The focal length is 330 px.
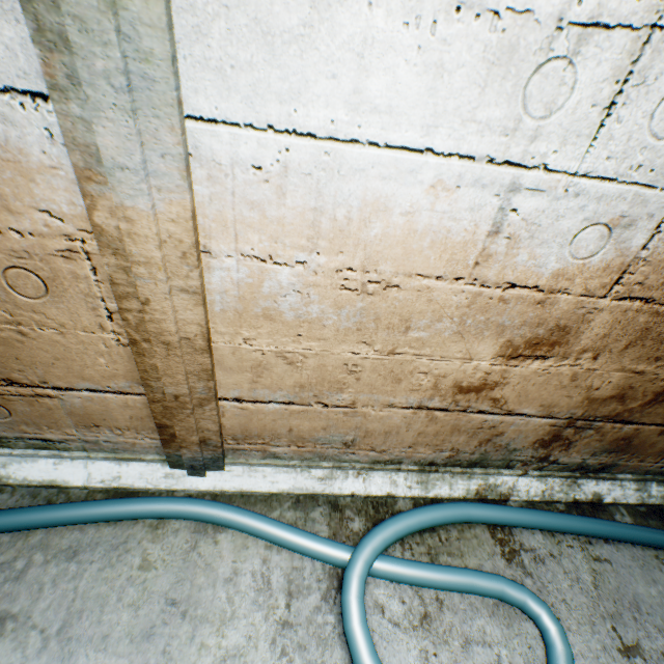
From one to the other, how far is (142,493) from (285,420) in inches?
32.8

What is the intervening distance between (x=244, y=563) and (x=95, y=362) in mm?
1047

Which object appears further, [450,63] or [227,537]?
[227,537]

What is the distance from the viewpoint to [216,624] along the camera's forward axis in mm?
1285

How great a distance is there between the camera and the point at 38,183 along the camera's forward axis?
32.7 inches

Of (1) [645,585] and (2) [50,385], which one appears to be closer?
(2) [50,385]

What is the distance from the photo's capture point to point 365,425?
4.95 ft

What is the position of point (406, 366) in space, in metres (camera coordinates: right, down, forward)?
(0.29, 0.13, 1.28)

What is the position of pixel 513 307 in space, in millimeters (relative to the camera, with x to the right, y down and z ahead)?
(611, -82, 1120)

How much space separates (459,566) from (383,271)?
1385 mm

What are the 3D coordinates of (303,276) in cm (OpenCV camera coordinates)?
(-9, -17, 102)

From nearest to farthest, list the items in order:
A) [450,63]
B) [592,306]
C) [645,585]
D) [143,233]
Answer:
[450,63]
[143,233]
[592,306]
[645,585]

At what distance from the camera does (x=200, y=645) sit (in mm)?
1233

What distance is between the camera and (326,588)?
142 cm

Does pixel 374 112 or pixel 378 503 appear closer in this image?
pixel 374 112

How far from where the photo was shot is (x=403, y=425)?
4.98 ft

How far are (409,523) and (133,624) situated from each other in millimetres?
1158

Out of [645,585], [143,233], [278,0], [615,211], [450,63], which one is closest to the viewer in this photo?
[278,0]

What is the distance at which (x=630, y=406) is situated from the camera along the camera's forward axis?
148 cm

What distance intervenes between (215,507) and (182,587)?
0.99 ft

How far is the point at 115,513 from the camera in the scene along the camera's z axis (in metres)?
1.47

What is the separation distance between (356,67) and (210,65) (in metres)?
0.31

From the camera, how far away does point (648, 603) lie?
154 cm
